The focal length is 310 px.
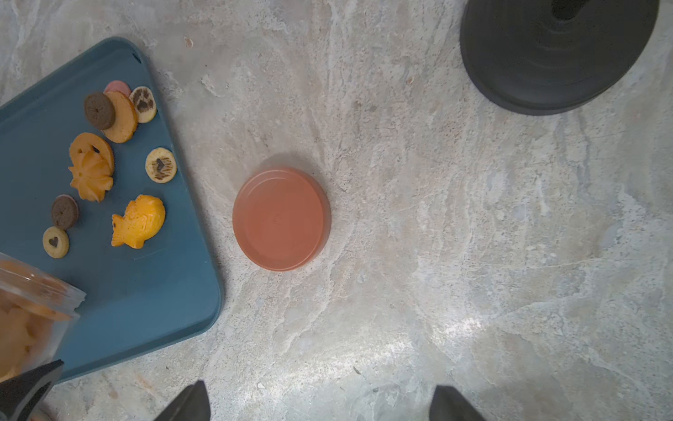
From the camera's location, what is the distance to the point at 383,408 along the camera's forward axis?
262 millimetres

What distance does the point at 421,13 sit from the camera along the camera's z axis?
0.25 m

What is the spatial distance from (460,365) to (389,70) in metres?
0.23

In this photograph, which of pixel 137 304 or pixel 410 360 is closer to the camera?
pixel 410 360

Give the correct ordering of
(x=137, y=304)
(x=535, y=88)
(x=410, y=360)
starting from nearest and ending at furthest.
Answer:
(x=535, y=88) → (x=410, y=360) → (x=137, y=304)

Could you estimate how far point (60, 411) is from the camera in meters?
0.32

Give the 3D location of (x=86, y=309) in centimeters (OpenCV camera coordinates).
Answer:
(-26.3, 9.6, 30.2)

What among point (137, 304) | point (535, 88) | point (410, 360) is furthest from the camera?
point (137, 304)

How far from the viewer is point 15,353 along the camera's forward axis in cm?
21.0

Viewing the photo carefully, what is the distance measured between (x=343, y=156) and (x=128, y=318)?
0.26 metres

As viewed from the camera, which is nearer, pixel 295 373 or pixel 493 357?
pixel 493 357

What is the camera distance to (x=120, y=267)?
29.4cm

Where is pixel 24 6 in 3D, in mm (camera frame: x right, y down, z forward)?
(-324, -198, 308)

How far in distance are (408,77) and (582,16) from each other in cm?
11.2

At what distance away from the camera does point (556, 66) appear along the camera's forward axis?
0.735 ft

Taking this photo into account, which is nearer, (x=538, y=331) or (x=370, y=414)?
(x=538, y=331)

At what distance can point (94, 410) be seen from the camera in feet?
1.01

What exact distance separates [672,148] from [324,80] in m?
0.25

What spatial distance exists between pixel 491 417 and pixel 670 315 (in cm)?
14.2

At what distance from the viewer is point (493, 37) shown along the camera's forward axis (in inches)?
9.08

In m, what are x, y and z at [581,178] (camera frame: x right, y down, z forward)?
(0.178, -0.021, 0.237)

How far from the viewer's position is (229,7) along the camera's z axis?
0.27 m

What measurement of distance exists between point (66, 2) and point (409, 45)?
33.9 cm
